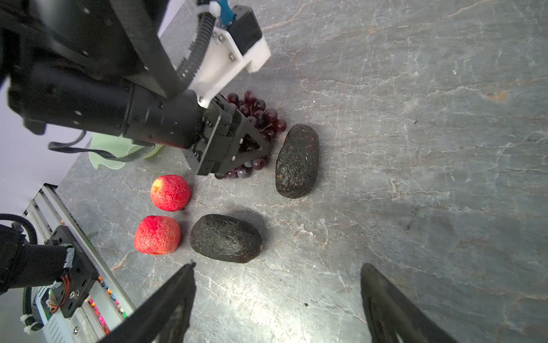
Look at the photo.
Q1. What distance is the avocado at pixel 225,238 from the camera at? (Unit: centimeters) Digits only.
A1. 21

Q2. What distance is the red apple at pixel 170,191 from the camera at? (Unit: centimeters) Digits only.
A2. 28

